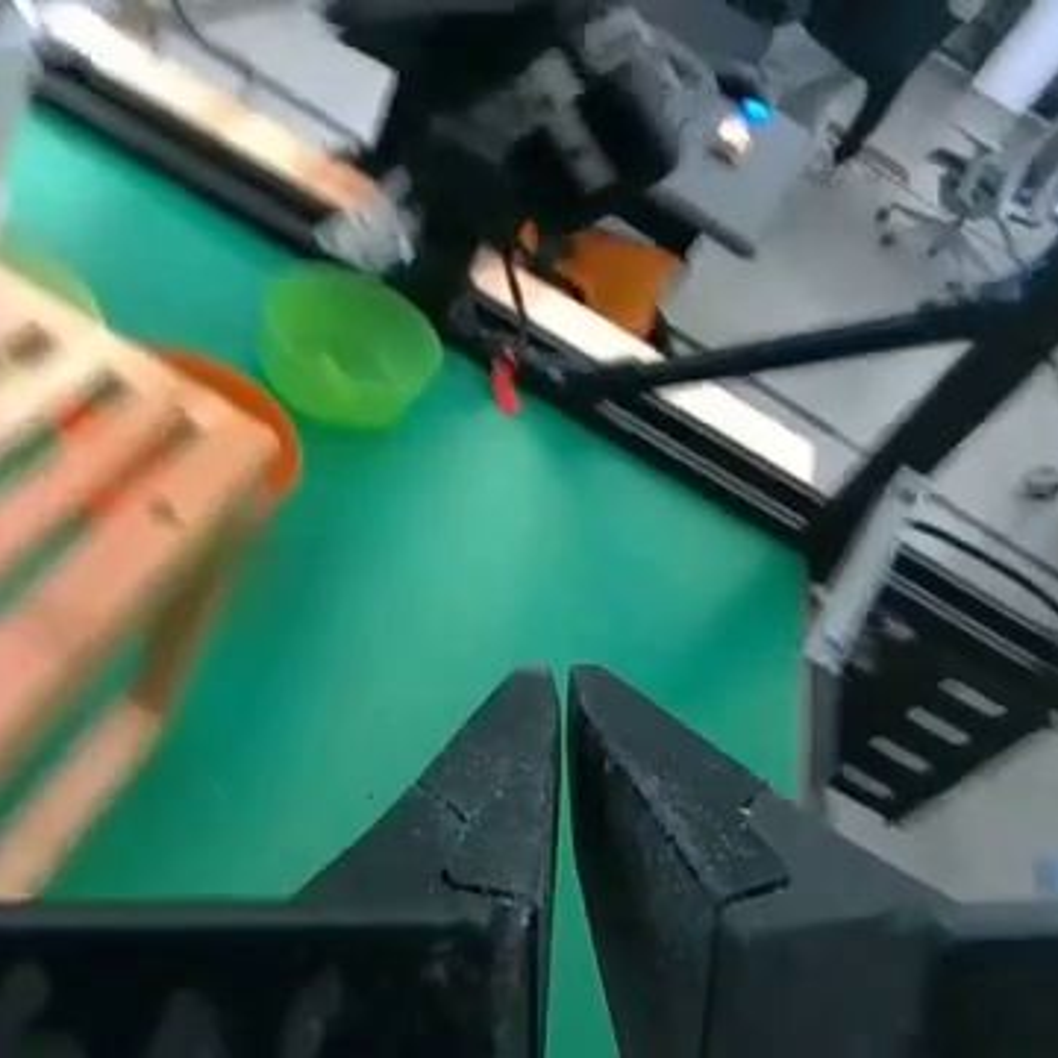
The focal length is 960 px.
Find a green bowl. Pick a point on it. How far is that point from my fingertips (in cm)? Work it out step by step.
Where the fingertips would meet: pixel (564, 705), depth ≈ 11.0 cm
Green bowl: pixel (354, 348), depth ≈ 66.8 cm
Ahead = object depth - fingertip depth = 66.8 - 11.0 = 55.8 cm
Right of the fingertips ≈ -9.6 cm
Down from the fingertips ≈ -15.3 cm
Distance = √(ahead² + right² + down²) = √(55.8² + (-9.6)² + (-15.3)²) = 58.7 cm
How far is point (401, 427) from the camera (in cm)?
66.2
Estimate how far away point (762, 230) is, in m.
1.193
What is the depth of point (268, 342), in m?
0.614
